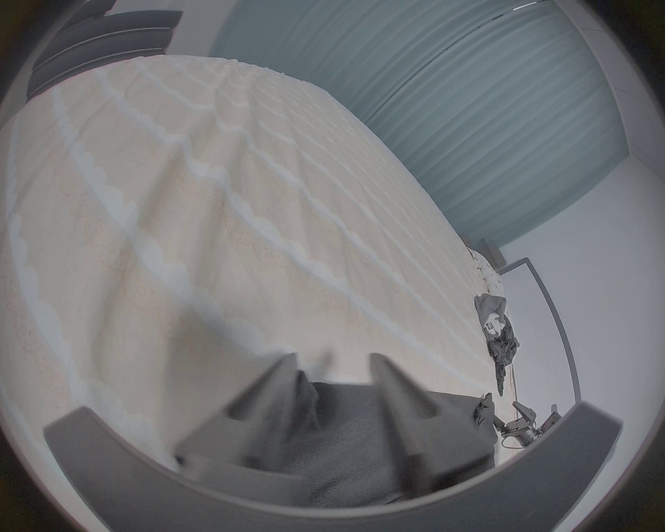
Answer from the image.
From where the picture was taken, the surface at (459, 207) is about 135.2 centimeters away.
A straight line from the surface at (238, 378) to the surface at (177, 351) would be 3.6 centimeters long.
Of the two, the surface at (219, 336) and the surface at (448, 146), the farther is the surface at (448, 146).
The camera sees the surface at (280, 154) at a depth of 19.7 centimeters.
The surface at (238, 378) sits 8.3 centimeters from the camera.
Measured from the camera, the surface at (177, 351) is 6.8 centimeters away.
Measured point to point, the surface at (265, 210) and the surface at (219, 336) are 10.7 centimeters apart.
